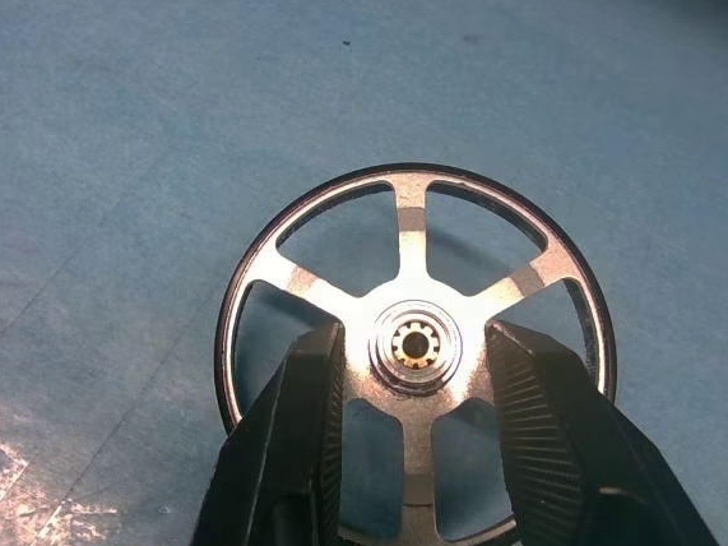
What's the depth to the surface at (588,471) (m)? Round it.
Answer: 0.06 meters.
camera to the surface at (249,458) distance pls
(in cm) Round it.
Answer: 6 centimeters.
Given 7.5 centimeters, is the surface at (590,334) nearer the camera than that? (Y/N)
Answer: N.
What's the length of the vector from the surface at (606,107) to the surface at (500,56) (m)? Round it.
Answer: 0.05 meters.
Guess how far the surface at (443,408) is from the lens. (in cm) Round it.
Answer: 10 centimeters.
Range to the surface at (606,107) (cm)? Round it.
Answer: 20 centimeters.
